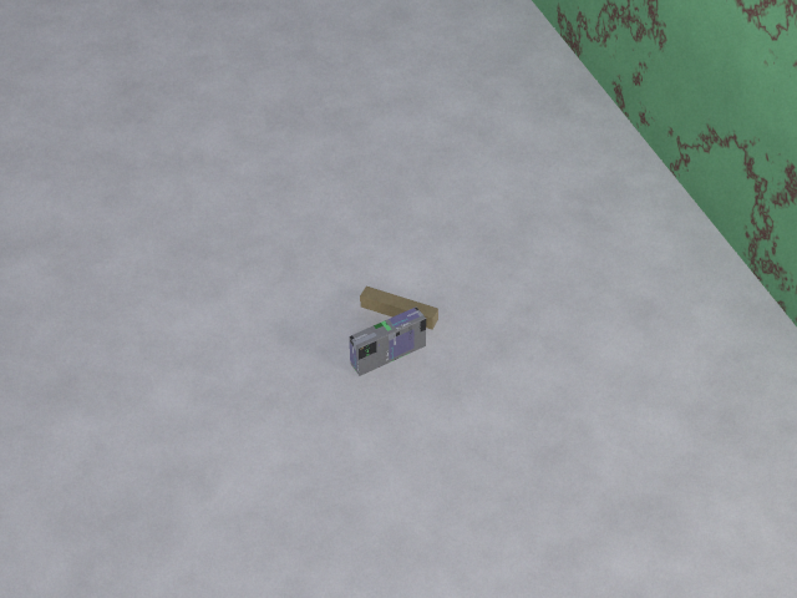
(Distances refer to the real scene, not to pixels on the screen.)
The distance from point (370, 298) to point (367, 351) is 80 mm.
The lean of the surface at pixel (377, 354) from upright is 0°.
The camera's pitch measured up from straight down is 44°.
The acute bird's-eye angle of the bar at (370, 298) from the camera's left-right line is 24°.
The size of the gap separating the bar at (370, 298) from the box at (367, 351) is 12 mm.
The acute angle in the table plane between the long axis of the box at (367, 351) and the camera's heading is 59°.
